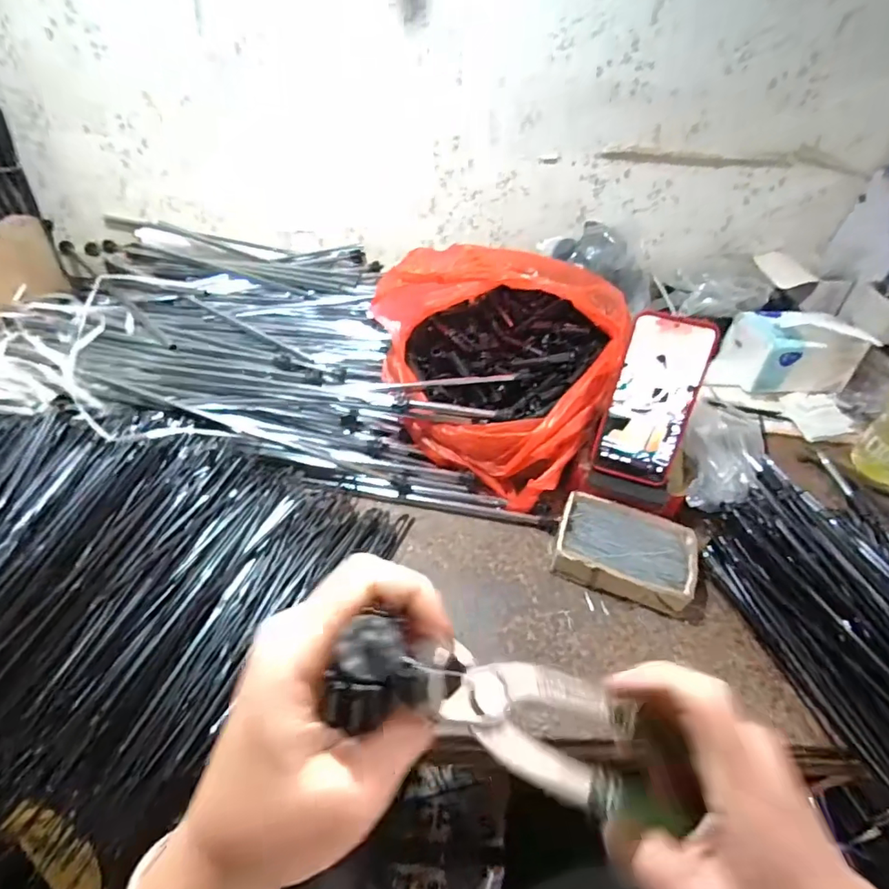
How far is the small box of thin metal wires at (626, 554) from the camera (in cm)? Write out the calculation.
Edges: (557, 530), (698, 580)
Real size across the view ≈ 15.0 cm
Size in the image = √((698 - 557)² + (580 - 530)²) = 150 px
Focal length ≈ 510 px
Distance from the camera = focal length · real size / size in the image = 510 · 15.0 / 150 = 51.0 cm
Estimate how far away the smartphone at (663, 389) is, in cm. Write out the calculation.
Edges: (680, 316), (627, 480)
Real size across the view ≈ 17.1 cm
Size in the image = √((680 - 627)² + (480 - 316)²) = 172 px
Distance from the camera = focal length · real size / size in the image = 510 · 17.1 / 172 = 50.7 cm
